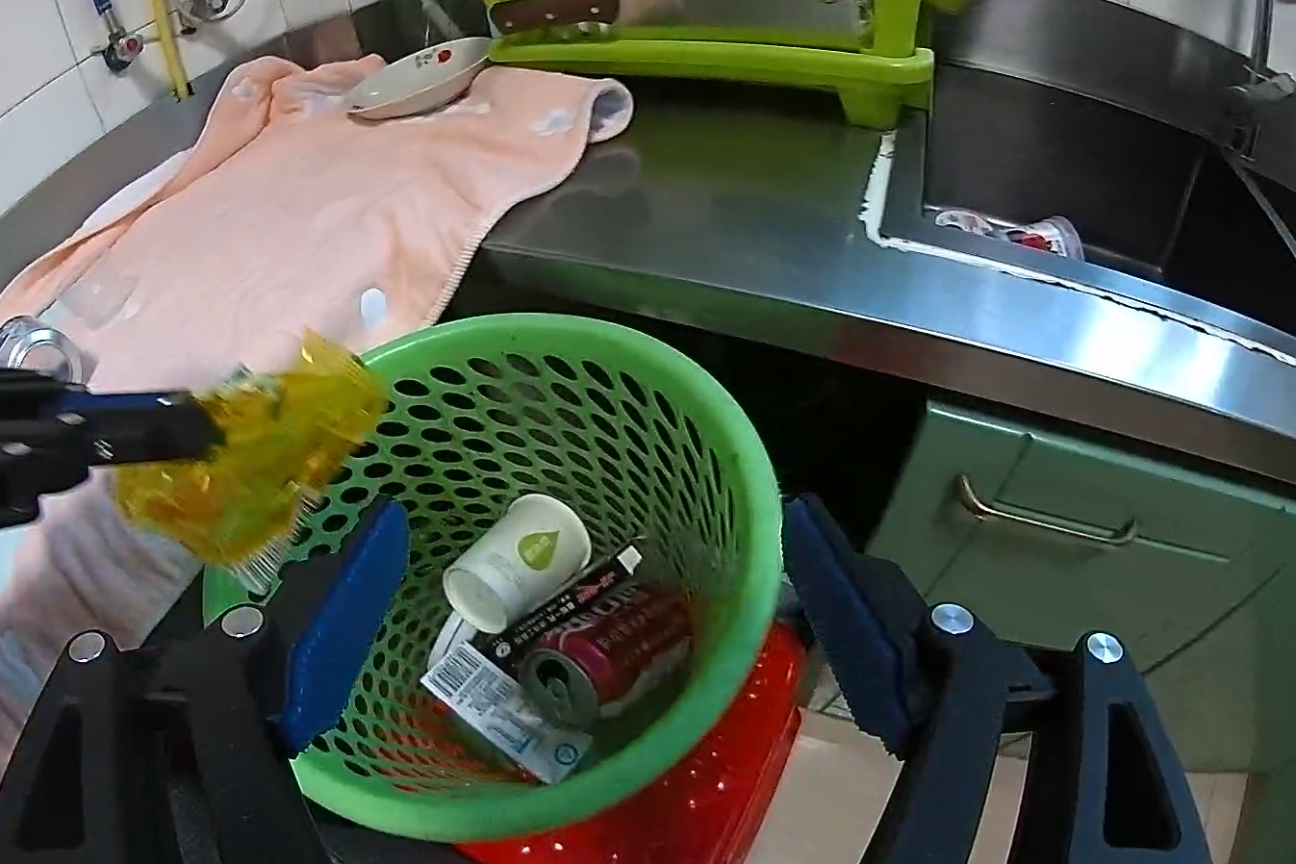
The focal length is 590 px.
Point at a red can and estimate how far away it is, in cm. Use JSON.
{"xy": [603, 656], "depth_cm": 28.9}
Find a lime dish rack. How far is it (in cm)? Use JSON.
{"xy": [785, 63], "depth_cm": 37.0}
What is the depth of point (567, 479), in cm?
39.6
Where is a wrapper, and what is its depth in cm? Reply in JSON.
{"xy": [257, 464], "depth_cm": 16.9}
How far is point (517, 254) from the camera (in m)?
0.337
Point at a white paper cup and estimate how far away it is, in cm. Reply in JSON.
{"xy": [517, 560], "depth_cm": 34.6}
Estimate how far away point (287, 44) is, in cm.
70.8
